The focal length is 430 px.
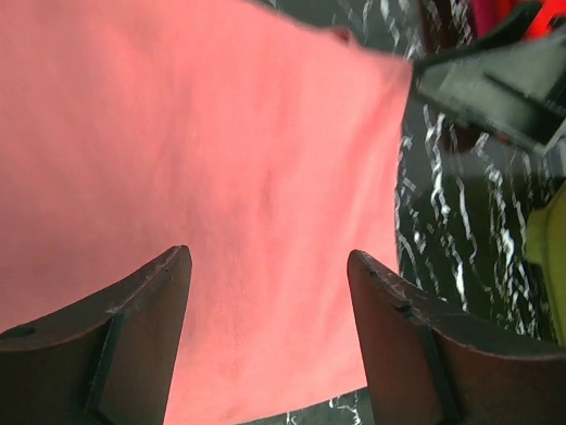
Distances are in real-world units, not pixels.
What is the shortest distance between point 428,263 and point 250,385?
22.3 centimetres

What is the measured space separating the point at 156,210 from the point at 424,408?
5.33 inches

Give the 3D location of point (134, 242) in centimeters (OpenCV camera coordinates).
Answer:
(-6.3, 1.3, 17.8)

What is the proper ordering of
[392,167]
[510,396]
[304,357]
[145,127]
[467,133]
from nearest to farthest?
[510,396], [145,127], [304,357], [392,167], [467,133]

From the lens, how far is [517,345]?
72 mm

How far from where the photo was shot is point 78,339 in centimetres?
6.8

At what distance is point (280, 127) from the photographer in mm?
223

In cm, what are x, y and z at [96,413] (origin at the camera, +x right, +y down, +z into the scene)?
(-3.3, 3.5, 7.3)

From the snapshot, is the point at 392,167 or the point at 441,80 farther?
the point at 392,167

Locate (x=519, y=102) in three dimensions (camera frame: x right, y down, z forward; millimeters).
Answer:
(135, -63, 242)

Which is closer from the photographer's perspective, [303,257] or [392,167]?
[303,257]

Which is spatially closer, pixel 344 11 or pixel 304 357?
pixel 304 357

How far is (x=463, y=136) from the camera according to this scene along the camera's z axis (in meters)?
0.433

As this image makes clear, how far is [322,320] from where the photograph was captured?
0.231 metres

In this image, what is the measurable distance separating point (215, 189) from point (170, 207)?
0.023 meters

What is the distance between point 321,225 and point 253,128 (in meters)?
0.065

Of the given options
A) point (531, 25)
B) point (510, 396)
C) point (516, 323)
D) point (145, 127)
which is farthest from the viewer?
point (516, 323)

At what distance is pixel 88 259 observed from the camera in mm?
166

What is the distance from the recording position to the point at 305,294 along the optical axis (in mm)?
225

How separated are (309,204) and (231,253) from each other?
2.16 inches

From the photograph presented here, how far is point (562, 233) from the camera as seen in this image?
49.7cm

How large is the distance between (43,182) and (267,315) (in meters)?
0.117

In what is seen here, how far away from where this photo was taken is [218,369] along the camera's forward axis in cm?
19.2
